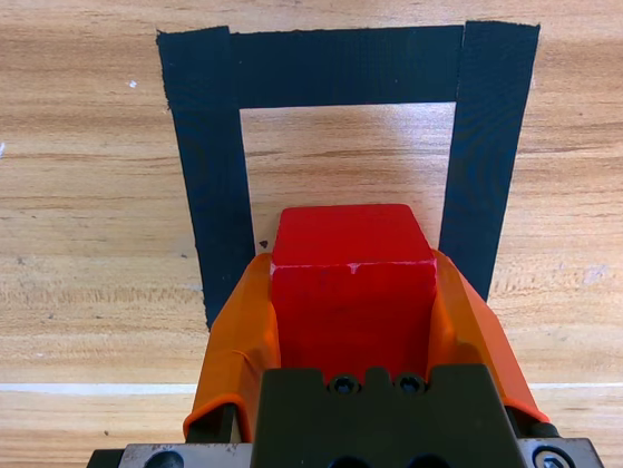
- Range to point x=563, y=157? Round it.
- Looks like 13 cm.
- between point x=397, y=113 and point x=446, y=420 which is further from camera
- Farther: point x=397, y=113
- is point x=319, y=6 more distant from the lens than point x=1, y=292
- No
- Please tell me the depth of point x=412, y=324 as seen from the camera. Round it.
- 11 cm, roughly.
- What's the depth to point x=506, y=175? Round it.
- It's about 13 cm away.
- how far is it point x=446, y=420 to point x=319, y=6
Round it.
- It's about 10 cm.
